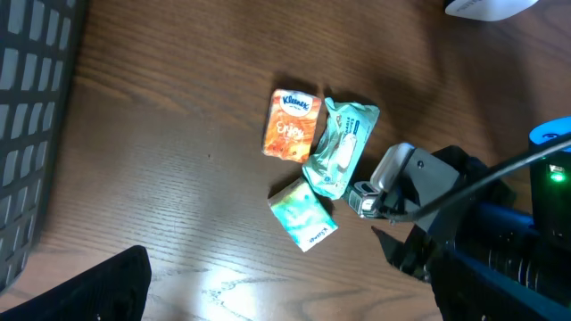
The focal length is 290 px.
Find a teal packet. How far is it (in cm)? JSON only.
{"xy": [330, 165], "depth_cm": 32.8}
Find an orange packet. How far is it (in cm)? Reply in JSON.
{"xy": [294, 106], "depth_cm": 31.3}
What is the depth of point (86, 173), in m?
0.31
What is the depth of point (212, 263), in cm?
35.9
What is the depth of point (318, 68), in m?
0.34
